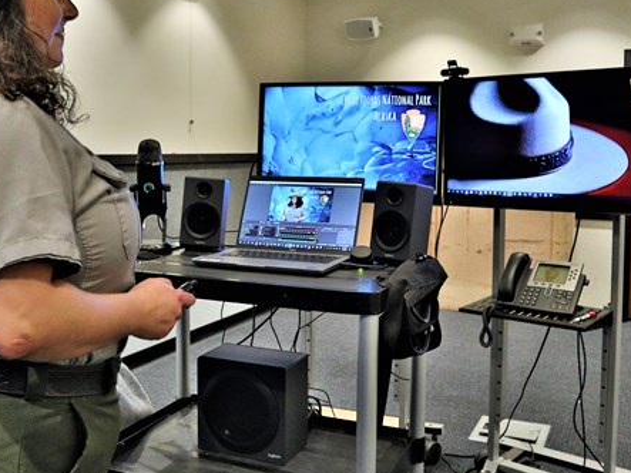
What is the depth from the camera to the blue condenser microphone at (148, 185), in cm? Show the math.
Edge pixels: (155, 139), (144, 222)
Real span parallel to the image plane ≈ 26.2 cm
Span in the image = sqrt((155 - 144)^2 + (222 - 139)^2) = 84 px
Focal length ≈ 720 px
Depth = focal length * real span / span in the image = 720 * 26.2 / 84 = 224.6 cm
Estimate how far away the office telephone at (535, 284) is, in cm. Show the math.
Edge pixels: (500, 277), (582, 292)
Real span parallel to the image plane ≈ 27.3 cm
Span in the image = sqrt((582 - 500)^2 + (292 - 277)^2) = 83 px
Depth = focal length * real span / span in the image = 720 * 27.3 / 83 = 236.8 cm
